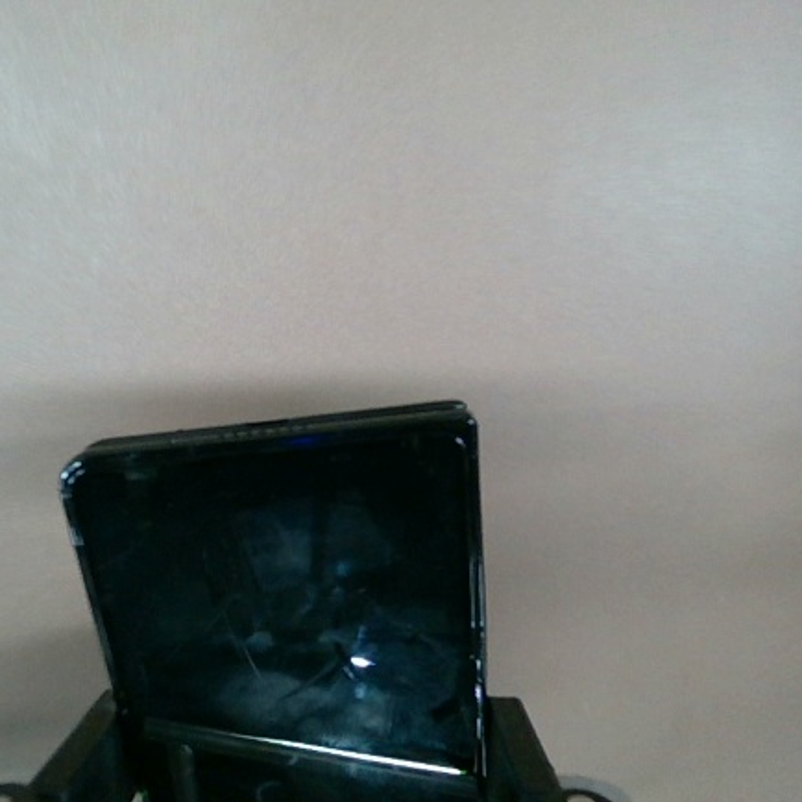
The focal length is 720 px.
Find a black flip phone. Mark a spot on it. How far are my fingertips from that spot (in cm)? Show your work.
Where the fingertips would meet: pixel (311, 722), depth ~ 16.4 cm
Black flip phone: pixel (283, 571), depth ~ 12.5 cm
Forward = object depth - fingertip depth = 12.5 - 16.4 = -3.9 cm
Right of the fingertips ~ -0.2 cm
Down from the fingertips ~ -4.1 cm
Straight-line distance = sqrt(forward**2 + right**2 + down**2) = sqrt((-3.9)**2 + (-0.2)**2 + (-4.1)**2) = 5.7 cm
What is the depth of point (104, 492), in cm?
12.3
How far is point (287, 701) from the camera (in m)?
0.132
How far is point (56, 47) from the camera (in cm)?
18.1
